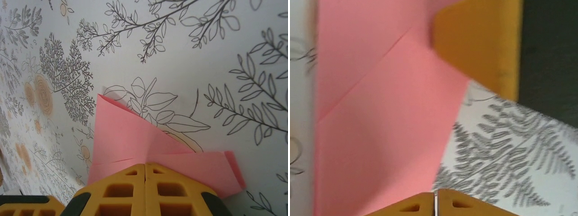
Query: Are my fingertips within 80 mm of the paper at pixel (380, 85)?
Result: Yes.
